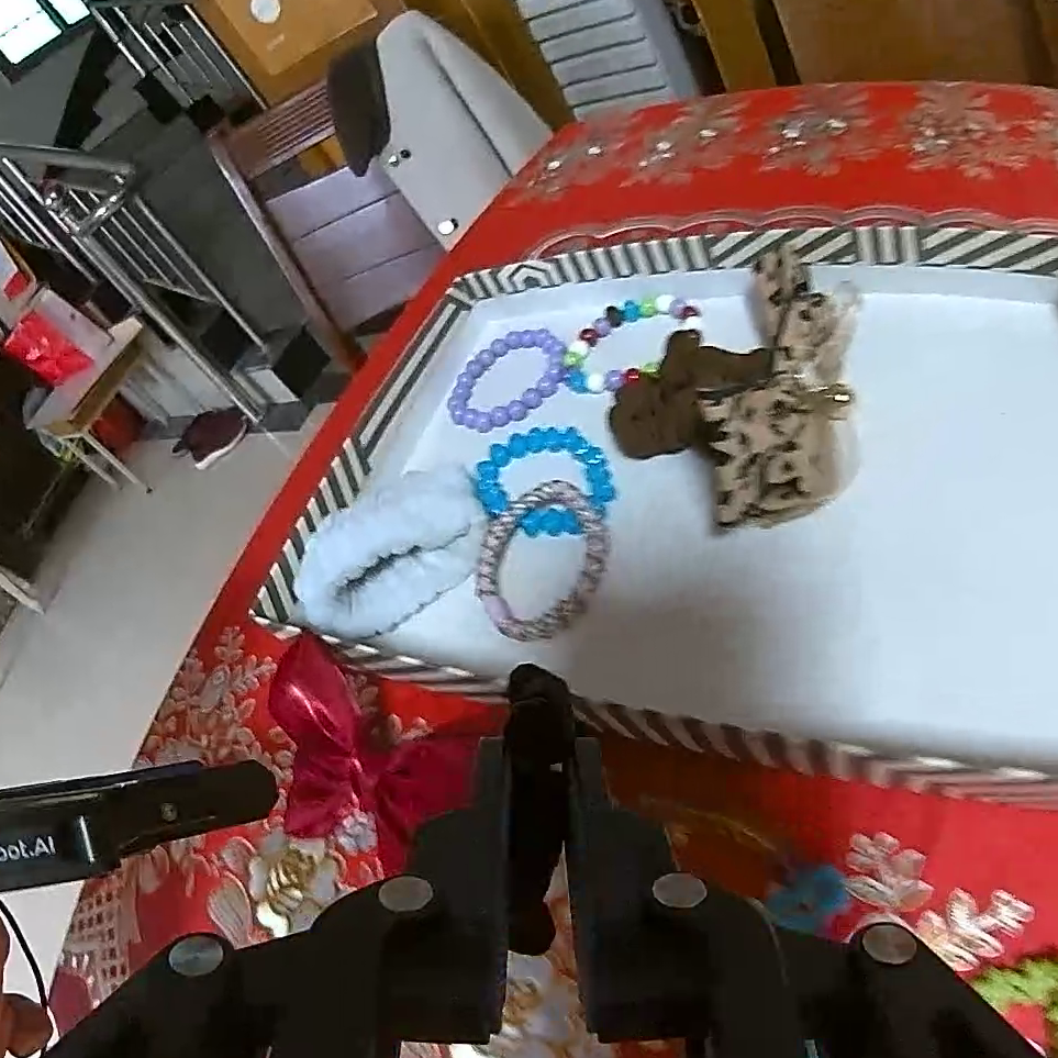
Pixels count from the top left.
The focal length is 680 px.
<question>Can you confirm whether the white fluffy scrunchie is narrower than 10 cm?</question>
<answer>yes</answer>
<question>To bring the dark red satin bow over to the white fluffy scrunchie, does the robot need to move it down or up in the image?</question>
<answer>up</answer>
